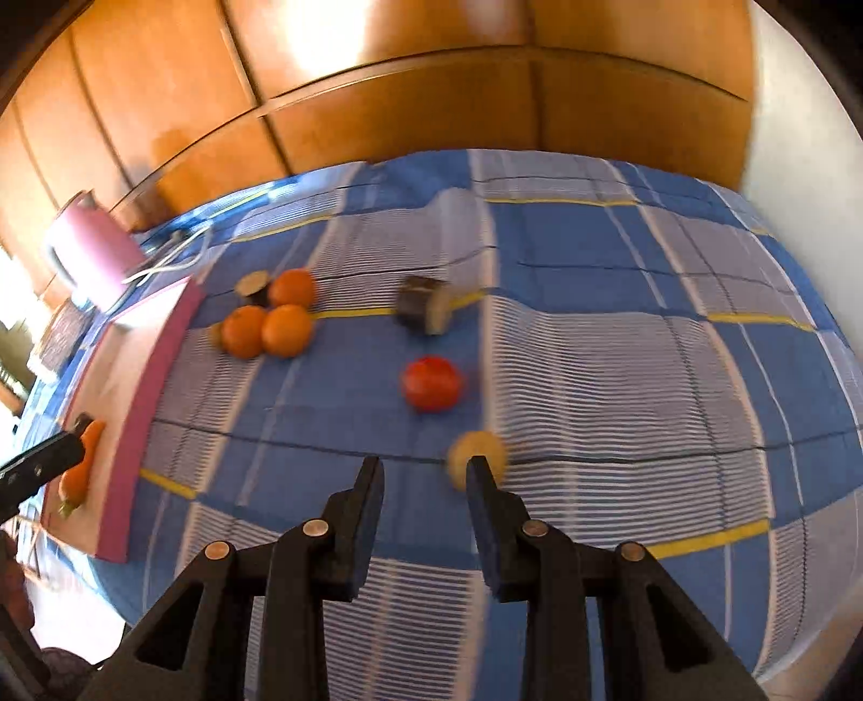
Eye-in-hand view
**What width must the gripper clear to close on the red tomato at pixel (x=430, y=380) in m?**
Close to 0.031 metres.

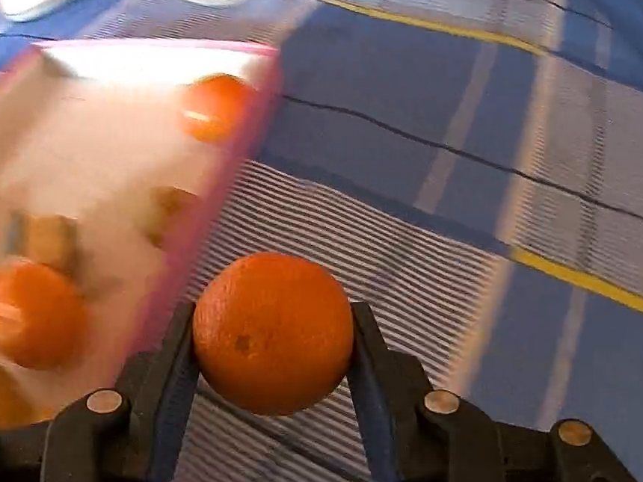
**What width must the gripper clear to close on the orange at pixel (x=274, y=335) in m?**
Close to 0.037 metres.

